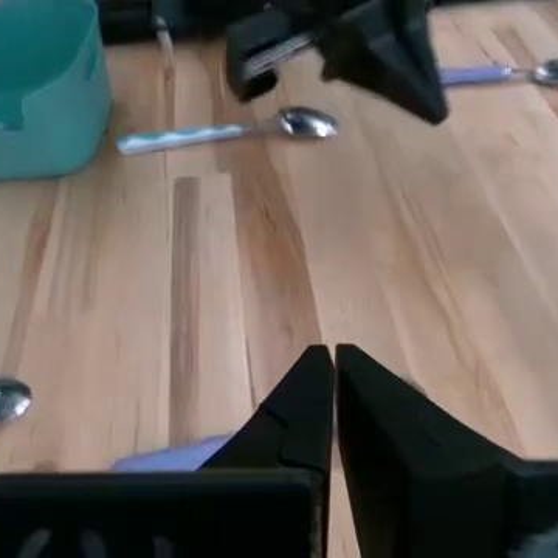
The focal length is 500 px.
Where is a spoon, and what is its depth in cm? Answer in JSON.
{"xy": [298, 121], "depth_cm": 40.9}
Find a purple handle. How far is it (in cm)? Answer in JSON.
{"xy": [484, 75], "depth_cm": 43.9}
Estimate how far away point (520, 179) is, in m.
0.365
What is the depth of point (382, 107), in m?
0.427
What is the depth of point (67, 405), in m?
0.276
